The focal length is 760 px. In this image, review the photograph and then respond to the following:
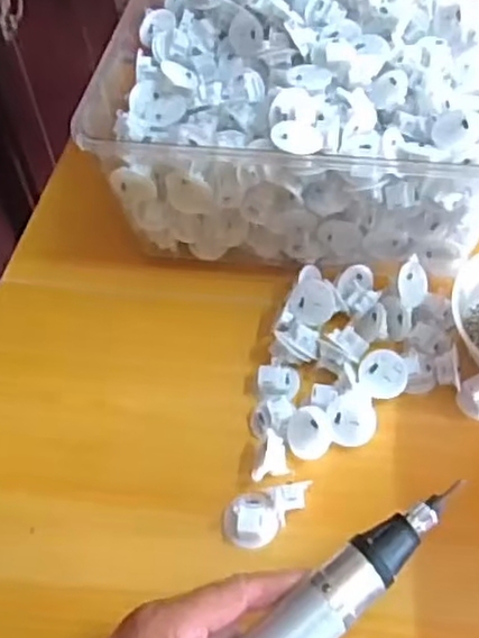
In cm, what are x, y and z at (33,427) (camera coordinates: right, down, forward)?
(-14.0, 7.3, 53.4)

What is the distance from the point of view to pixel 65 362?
0.562 metres

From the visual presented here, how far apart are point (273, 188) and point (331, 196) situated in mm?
41

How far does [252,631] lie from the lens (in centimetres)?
41.1

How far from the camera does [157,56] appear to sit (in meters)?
0.574

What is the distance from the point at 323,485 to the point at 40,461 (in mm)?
188

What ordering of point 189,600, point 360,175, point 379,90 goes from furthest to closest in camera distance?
point 379,90, point 360,175, point 189,600

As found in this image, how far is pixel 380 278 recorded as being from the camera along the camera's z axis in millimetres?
580

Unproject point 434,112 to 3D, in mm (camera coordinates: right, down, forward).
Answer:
(141, -149, 529)

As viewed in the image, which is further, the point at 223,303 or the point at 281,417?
the point at 223,303

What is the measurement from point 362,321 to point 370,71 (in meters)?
0.183

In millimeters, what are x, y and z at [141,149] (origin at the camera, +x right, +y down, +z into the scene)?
(-69, -120, 536)

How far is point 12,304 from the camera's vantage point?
1.923ft

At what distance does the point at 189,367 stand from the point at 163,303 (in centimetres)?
6.2

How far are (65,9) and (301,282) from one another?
1.840ft

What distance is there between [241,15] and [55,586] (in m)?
0.424

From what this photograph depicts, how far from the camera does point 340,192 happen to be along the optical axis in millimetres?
513

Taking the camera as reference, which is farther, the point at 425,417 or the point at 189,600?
the point at 425,417

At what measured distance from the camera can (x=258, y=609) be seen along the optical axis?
406mm

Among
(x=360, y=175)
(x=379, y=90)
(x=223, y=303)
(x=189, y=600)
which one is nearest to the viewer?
(x=189, y=600)

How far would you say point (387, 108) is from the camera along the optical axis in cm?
53.3

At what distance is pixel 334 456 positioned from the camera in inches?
19.97

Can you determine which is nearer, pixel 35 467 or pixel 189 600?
pixel 189 600
